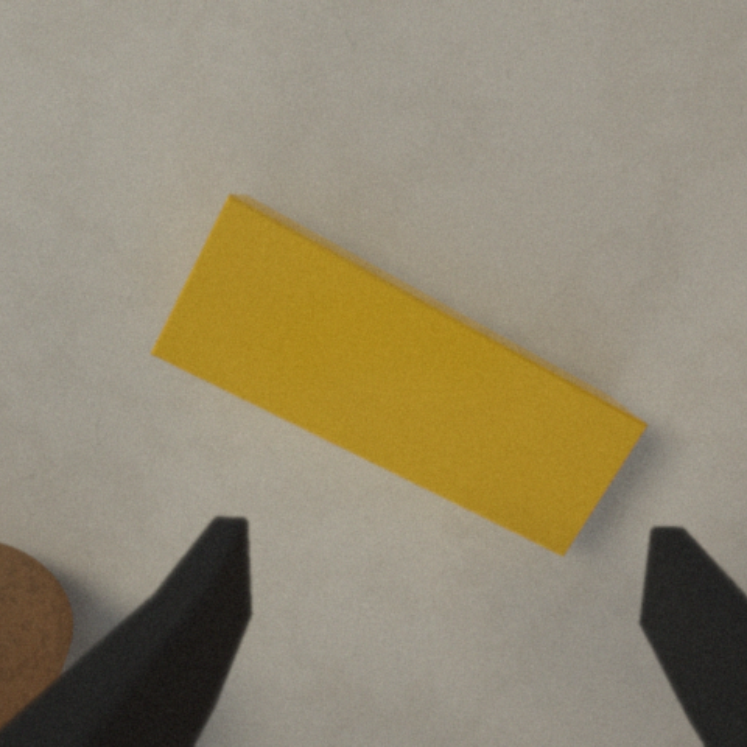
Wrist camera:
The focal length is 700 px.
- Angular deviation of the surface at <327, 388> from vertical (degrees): 90
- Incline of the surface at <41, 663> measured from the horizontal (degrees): 86
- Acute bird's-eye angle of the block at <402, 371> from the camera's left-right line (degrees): 28
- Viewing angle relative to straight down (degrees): 14
